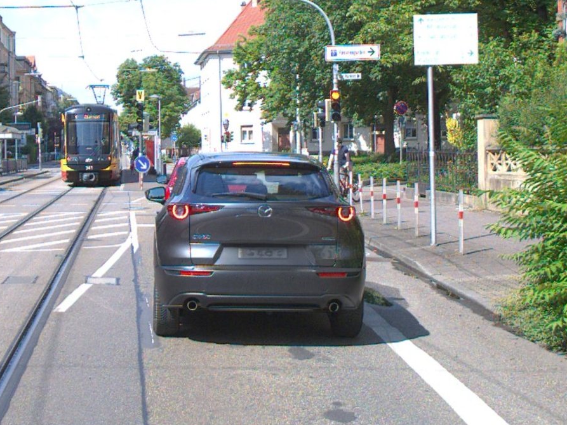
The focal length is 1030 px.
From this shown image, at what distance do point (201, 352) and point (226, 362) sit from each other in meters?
0.24

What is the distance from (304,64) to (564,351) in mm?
40156

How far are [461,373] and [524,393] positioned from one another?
60 cm

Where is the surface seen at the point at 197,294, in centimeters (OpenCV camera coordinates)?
(-67, 62, 808)

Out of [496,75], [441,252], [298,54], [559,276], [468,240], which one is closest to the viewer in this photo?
[559,276]

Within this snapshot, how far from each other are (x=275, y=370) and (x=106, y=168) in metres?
36.8

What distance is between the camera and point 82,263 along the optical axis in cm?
1396

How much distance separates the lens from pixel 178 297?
8146 millimetres

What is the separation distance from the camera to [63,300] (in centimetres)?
1049

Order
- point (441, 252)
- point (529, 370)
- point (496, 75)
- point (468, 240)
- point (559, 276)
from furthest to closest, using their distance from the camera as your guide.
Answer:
point (496, 75) > point (468, 240) > point (441, 252) > point (559, 276) > point (529, 370)

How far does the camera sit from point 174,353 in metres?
7.86

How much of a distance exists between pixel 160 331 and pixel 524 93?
1600cm

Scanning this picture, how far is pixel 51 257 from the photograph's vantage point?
14857 mm

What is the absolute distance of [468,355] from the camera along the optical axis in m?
8.24

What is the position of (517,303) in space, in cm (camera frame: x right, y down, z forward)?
(229, 85, 1034)

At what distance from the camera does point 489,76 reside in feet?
77.3

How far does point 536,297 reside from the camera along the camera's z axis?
838 cm

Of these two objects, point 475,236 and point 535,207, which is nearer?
point 535,207

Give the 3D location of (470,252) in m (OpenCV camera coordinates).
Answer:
(2.70, 0.55, 15.14)

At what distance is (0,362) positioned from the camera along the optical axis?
7.53m

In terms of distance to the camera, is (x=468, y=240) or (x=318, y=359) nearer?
(x=318, y=359)

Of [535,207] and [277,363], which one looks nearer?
[277,363]

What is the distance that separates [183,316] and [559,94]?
1354 centimetres
